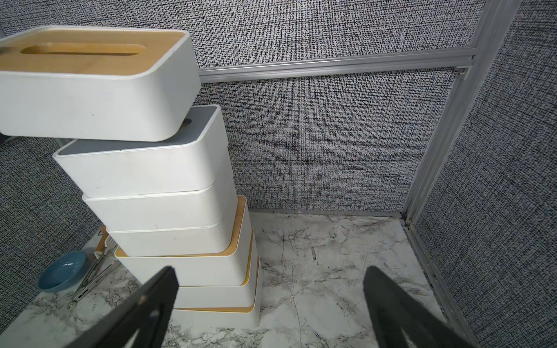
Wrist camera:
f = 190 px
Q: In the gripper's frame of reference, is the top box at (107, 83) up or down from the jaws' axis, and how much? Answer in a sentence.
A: It's 7 cm up.
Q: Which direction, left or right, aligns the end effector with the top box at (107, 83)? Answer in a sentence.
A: For the top box, it's left.
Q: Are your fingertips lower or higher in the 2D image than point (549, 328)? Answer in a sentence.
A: The fingertips are higher in the 2D image.
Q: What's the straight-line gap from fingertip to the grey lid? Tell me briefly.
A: About 24 cm.
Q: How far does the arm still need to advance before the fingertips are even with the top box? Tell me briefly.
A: The top box: 12 cm.
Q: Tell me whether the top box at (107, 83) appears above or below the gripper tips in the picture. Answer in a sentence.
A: In the picture, the top box at (107, 83) is above the gripper tips.
